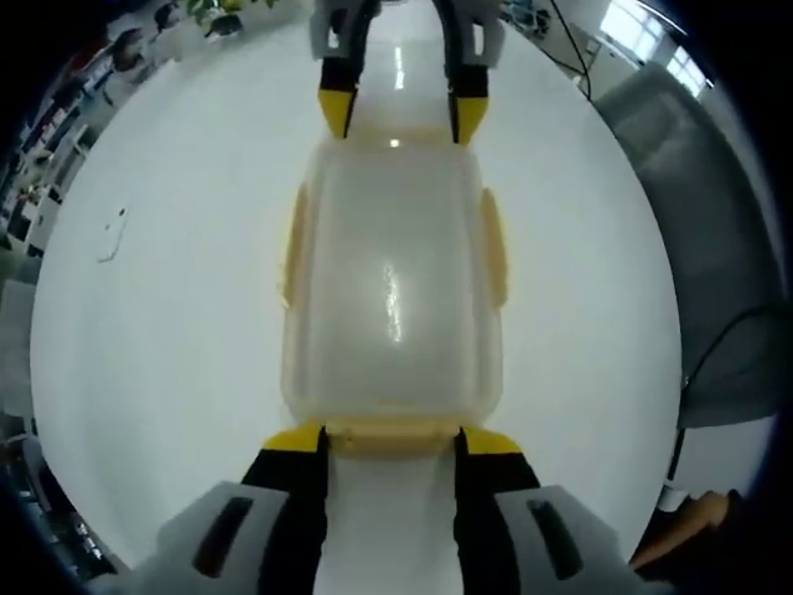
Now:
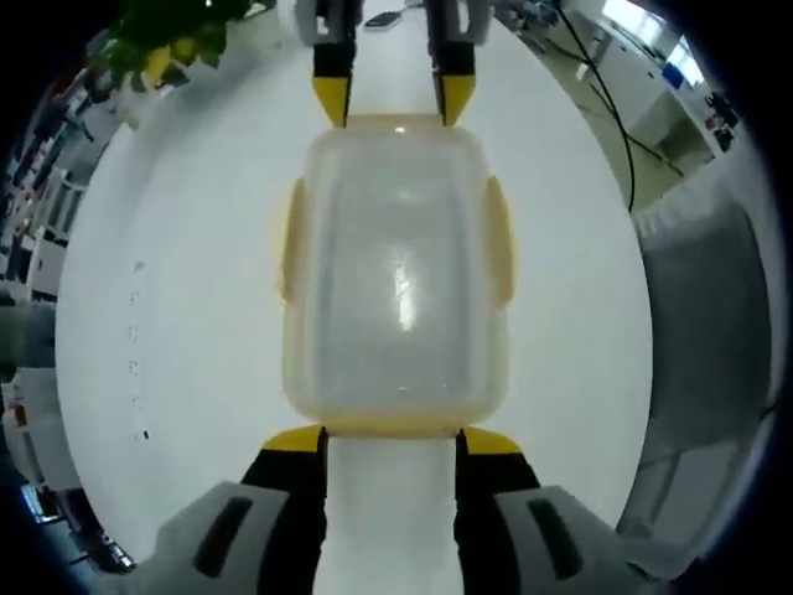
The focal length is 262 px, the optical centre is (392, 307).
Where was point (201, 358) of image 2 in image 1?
[229, 116]
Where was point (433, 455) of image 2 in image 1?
[439, 137]
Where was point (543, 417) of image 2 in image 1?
[537, 140]
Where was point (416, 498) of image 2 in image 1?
[427, 174]
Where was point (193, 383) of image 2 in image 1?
[211, 133]
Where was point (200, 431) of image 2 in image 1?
[193, 167]
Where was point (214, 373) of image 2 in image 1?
[239, 118]
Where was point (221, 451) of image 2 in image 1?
[207, 174]
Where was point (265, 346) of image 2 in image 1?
[297, 92]
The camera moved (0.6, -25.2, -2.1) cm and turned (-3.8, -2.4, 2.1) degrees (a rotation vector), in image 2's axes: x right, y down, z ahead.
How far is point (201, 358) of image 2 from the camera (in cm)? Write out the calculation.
Match in image 1: (229, 116)
Lens distortion: too large to triangulate
Depth by eye ≈ 19.0 cm
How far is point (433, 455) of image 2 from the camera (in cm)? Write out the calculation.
Match in image 1: (439, 137)
Lens distortion: too large to triangulate
Depth by eye ≈ 17.4 cm
